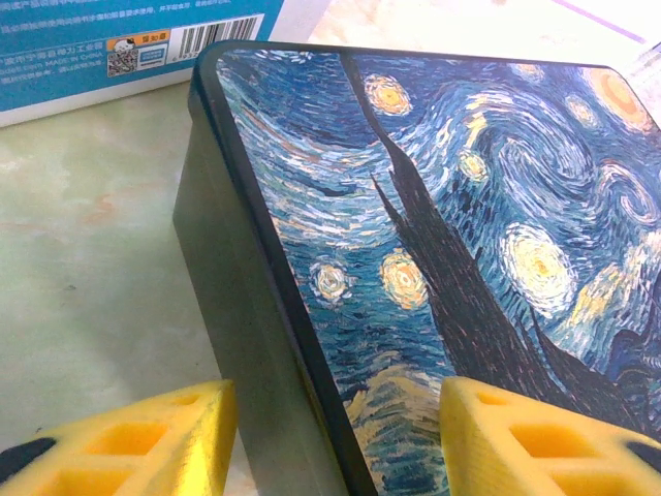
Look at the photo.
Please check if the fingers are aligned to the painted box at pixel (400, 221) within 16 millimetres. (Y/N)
N
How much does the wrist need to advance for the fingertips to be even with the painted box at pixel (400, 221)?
30 millimetres
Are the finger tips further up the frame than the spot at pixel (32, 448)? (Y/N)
Y
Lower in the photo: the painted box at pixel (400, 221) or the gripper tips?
the gripper tips
